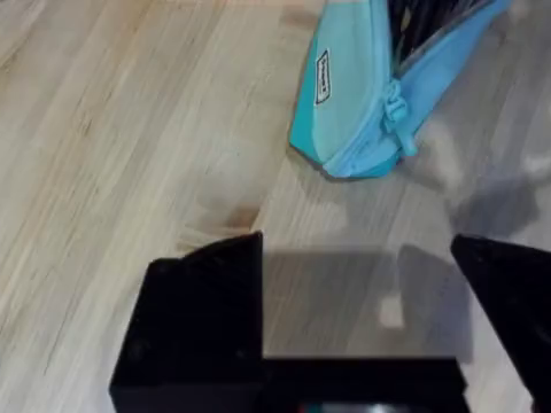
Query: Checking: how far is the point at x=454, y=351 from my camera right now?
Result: 283mm
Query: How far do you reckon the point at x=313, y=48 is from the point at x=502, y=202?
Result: 173mm
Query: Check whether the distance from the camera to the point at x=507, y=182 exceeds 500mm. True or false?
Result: false
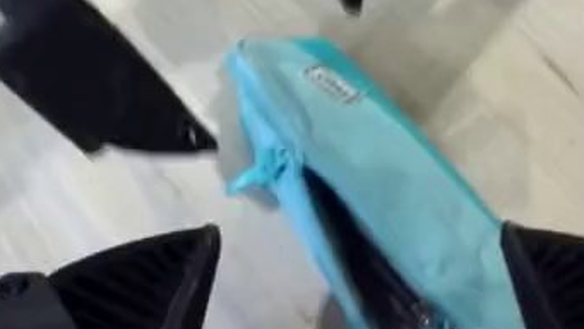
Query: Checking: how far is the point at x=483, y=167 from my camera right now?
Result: 360mm
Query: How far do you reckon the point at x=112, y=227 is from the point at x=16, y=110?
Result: 114mm
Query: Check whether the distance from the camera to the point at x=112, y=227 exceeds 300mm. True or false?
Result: true
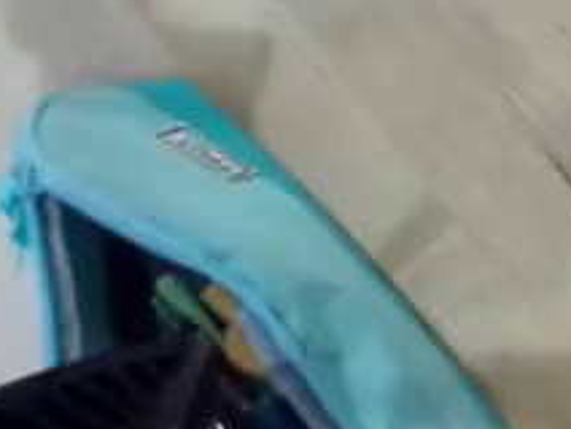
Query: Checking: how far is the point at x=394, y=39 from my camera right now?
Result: 391mm
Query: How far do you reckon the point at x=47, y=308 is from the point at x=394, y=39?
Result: 170mm
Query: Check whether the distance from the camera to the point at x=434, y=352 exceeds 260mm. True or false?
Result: true
